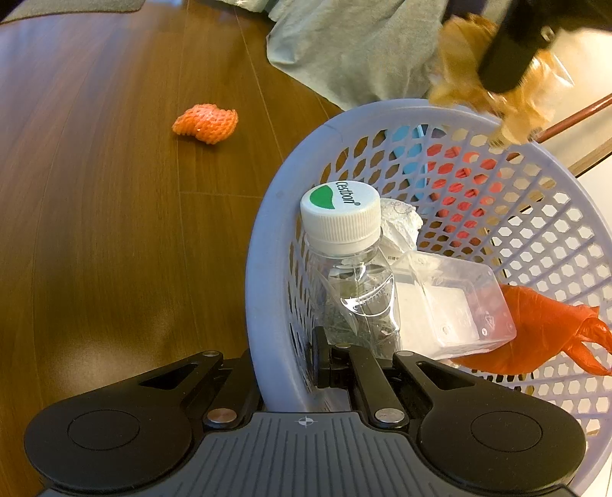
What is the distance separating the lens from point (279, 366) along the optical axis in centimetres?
6.9

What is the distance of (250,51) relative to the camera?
17.55 inches

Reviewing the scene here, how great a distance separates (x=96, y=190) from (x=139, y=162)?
59 mm

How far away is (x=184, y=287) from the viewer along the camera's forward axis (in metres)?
0.238

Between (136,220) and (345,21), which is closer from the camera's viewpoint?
(136,220)

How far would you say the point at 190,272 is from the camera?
0.245m

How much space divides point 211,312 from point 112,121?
0.253 m

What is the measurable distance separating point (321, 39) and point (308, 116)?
20.8 cm

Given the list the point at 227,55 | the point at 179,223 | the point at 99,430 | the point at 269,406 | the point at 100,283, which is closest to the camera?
the point at 99,430

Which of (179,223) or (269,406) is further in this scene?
(179,223)

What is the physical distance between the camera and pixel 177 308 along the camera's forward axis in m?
0.227

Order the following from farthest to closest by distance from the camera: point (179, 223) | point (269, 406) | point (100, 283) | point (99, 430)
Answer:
point (179, 223)
point (100, 283)
point (269, 406)
point (99, 430)

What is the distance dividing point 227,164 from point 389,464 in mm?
335

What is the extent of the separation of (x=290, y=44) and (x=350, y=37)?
0.443 feet

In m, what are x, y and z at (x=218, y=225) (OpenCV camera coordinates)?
(-0.088, -0.031, 0.280)

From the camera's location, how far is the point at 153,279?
0.727ft

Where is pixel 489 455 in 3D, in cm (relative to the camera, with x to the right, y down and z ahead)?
(3.6, 3.9, 3.4)

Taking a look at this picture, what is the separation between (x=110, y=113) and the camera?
0.242 metres

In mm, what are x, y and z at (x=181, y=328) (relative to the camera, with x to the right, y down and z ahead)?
(-108, 65, 224)

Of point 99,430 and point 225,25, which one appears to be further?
point 225,25

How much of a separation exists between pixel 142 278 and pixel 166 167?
129mm

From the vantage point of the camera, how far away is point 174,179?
271 millimetres

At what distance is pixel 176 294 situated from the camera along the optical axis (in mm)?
231
